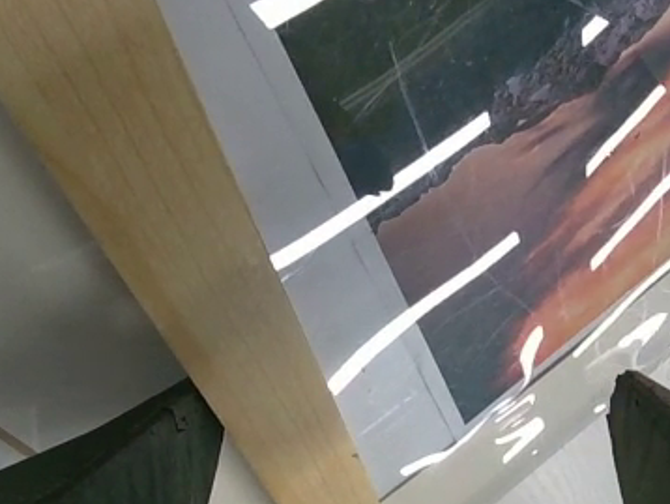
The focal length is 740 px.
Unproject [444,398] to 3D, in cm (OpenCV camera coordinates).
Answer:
(3.0, 4.0, 20.1)

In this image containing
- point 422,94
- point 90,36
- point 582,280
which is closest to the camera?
point 90,36

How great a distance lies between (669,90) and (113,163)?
0.438ft

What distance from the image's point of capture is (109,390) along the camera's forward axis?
14.4 cm

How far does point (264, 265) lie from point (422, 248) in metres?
0.042

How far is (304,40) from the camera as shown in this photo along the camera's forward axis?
0.123 metres

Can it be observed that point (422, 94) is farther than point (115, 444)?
Yes

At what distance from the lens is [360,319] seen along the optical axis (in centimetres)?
16.6

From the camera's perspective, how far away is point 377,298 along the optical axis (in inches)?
6.51

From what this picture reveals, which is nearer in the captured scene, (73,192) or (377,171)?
(73,192)

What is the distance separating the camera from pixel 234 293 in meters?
0.136

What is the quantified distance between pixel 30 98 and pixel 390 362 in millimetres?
103

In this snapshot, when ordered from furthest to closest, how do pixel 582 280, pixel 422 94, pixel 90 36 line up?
pixel 582 280
pixel 422 94
pixel 90 36

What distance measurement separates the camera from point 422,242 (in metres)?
0.162

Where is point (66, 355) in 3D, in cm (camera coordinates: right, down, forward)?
(-4.7, 1.8, 13.6)

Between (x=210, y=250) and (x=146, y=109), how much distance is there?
0.088 feet

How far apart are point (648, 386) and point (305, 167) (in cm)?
7.3

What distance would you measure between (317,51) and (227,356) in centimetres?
5.8

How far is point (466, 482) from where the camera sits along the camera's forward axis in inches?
9.29

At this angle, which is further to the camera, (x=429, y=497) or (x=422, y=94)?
(x=429, y=497)

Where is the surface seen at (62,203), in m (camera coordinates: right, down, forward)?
(-0.042, -0.007, 0.120)

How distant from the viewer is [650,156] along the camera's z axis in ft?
0.620

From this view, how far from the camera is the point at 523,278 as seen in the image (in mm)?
189
